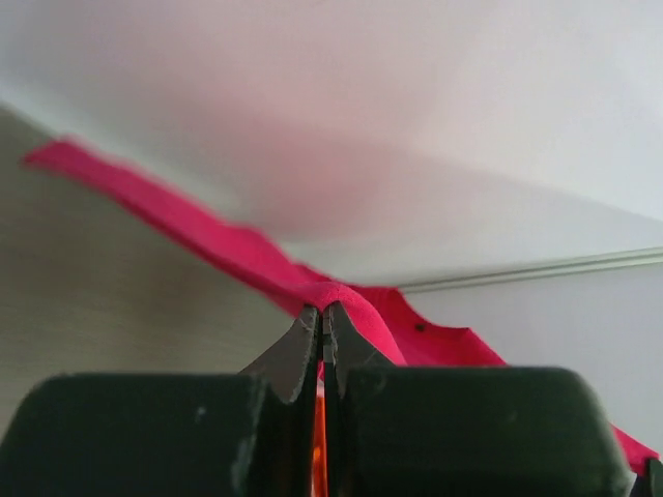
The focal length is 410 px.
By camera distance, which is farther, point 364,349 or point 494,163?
point 494,163

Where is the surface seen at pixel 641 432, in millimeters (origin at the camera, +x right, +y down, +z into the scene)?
(588, 346, 766)

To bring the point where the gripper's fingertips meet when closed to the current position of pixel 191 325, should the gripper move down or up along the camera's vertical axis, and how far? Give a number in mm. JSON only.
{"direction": "down", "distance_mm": 103}

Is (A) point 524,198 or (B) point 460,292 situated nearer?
(A) point 524,198

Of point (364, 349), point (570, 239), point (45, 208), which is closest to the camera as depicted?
point (364, 349)

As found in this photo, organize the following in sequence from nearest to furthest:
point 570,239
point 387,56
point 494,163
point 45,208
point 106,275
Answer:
point 387,56, point 45,208, point 106,275, point 494,163, point 570,239

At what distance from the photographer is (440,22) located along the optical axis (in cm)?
38.3

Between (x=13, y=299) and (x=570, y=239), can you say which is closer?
(x=13, y=299)

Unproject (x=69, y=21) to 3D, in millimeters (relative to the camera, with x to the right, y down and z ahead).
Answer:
(-250, -219, 383)

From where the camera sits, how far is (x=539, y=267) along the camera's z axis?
0.944 m

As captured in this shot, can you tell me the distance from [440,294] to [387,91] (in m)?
0.679

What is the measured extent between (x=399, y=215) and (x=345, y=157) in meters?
0.201

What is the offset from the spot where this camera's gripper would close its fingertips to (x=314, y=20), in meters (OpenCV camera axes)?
(-0.014, -0.236, 0.233)

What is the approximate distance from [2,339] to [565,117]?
690mm

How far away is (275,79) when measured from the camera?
44.8cm

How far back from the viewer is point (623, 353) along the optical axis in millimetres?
825

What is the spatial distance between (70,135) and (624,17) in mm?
635

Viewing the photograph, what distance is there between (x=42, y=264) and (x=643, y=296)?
41.82 inches

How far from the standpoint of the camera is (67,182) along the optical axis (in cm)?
50.8

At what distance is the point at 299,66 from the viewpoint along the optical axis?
1.417 feet

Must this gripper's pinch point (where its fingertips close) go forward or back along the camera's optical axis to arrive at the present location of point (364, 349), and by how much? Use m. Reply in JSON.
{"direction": "back", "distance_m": 0.059}

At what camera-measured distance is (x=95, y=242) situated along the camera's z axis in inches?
20.94

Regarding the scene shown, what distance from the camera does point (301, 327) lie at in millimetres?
104

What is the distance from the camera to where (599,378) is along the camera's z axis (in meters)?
0.827

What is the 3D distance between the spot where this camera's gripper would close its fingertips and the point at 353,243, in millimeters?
713

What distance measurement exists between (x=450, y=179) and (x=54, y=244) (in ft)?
1.792

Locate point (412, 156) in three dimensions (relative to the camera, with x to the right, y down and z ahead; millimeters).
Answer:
(114, -133, 577)
